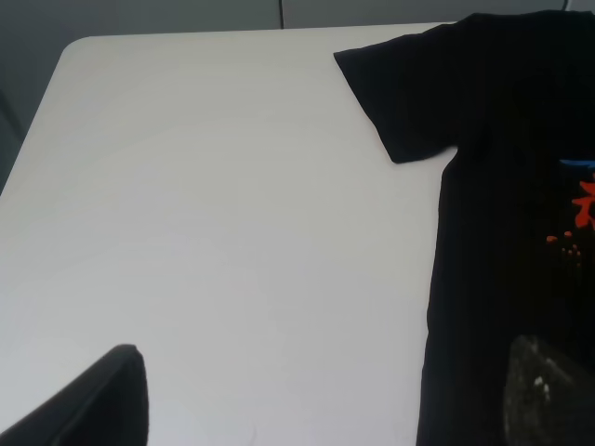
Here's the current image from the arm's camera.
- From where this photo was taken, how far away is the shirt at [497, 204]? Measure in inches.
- 18.5 in.
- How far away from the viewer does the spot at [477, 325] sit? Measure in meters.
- 0.409 m.
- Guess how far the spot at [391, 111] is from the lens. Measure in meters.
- 0.568 m.
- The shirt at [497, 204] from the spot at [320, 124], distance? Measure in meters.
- 0.200 m.
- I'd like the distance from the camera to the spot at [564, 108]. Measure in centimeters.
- 53.2 cm.
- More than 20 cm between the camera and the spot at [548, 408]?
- No.
